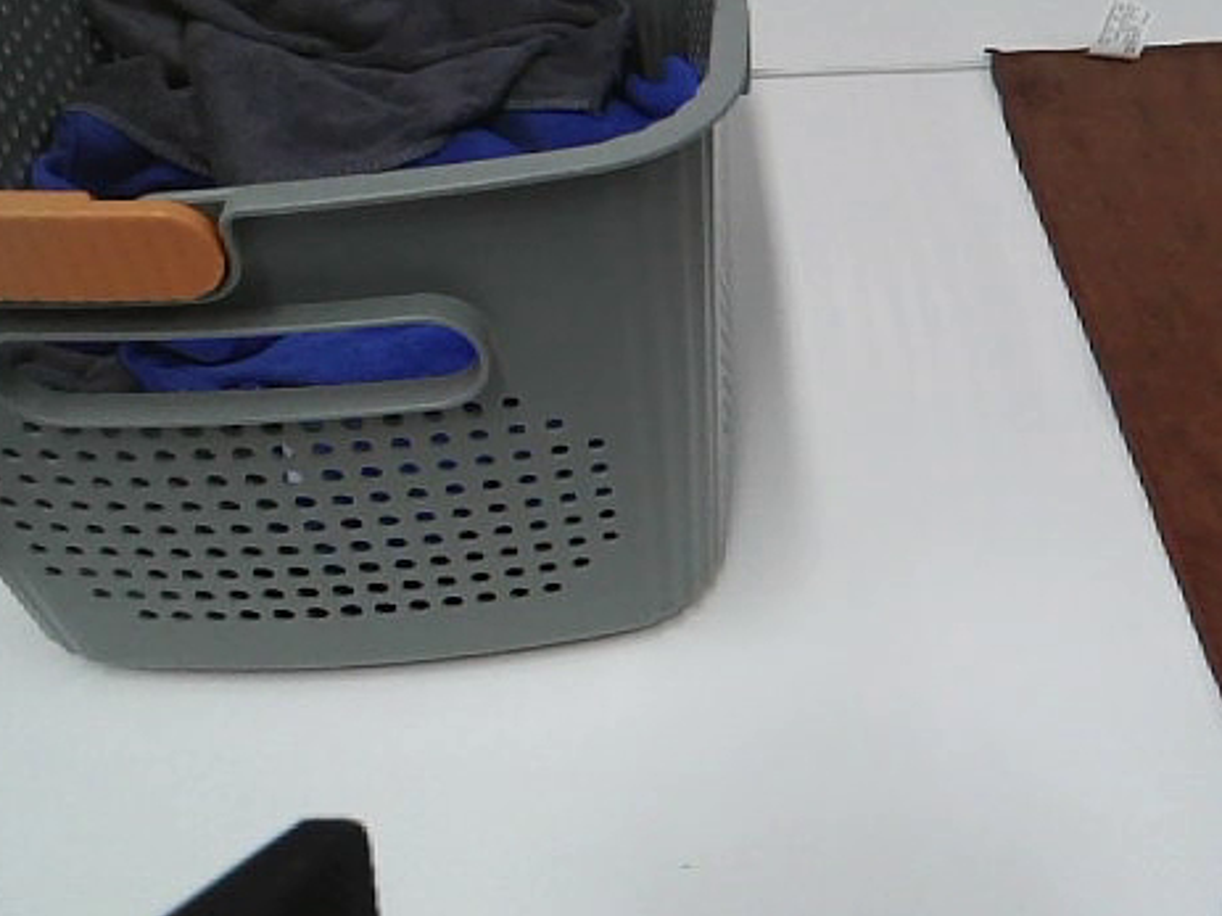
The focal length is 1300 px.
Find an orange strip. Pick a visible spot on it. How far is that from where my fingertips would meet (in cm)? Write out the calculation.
Where the fingertips would meet: pixel (799, 908), depth: about 12.1 cm
Orange strip: pixel (91, 249), depth: about 28.2 cm
Forward = object depth - fingertip depth = 28.2 - 12.1 = 16.1 cm
Right of the fingertips: about -15.2 cm
Down from the fingertips: about -10.0 cm
Straight-line distance = sqrt(forward^2 + right^2 + down^2) = sqrt(16.1^2 + (-15.2)^2 + (-10.0)^2) = 24.3 cm
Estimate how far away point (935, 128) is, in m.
0.66
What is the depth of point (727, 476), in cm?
49.7
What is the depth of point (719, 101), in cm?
30.6
